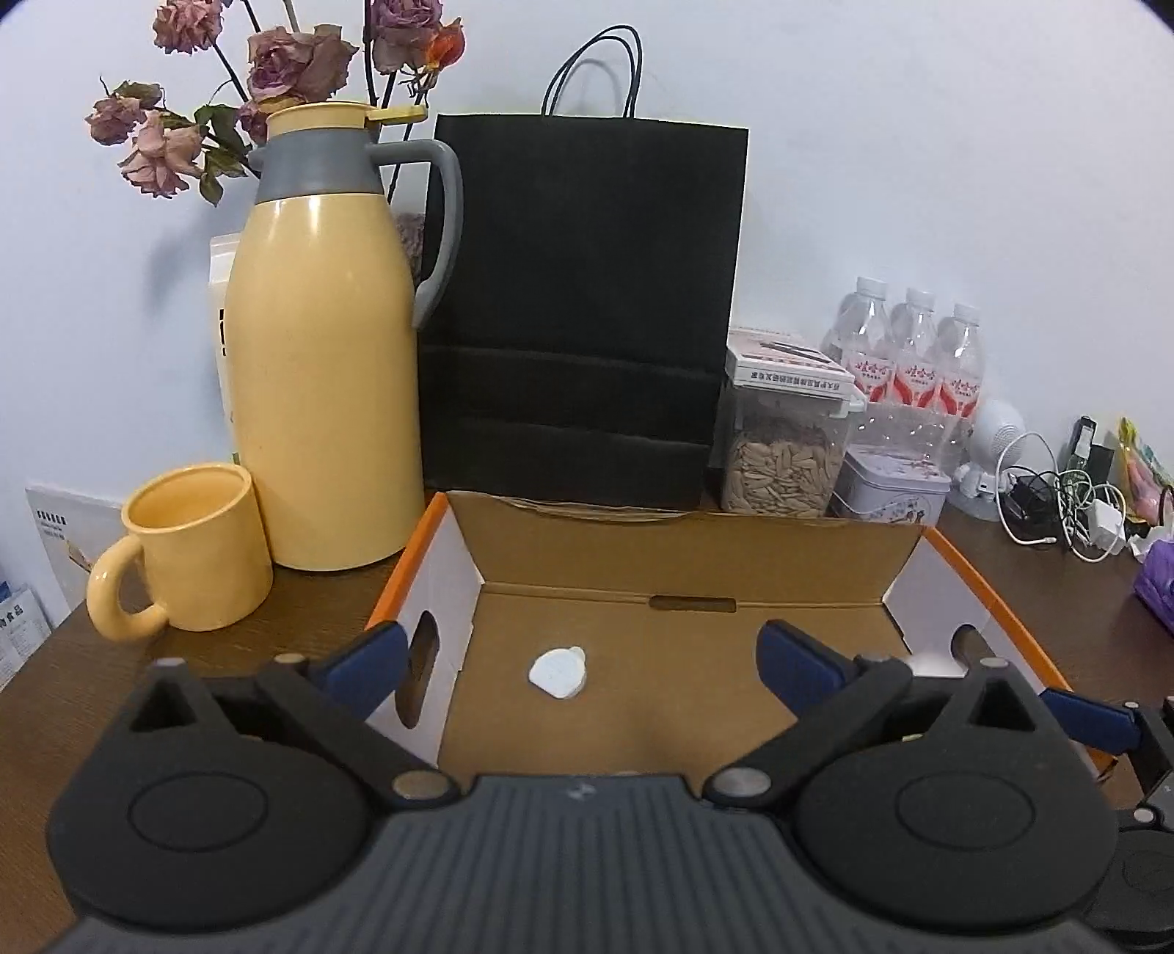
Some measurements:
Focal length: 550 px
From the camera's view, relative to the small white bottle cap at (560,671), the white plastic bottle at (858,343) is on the right.
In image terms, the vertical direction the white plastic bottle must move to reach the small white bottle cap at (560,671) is down.
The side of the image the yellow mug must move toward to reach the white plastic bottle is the right.
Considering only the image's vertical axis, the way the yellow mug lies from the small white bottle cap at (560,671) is up.
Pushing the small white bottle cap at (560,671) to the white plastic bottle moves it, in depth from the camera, farther
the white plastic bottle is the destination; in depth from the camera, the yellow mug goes farther
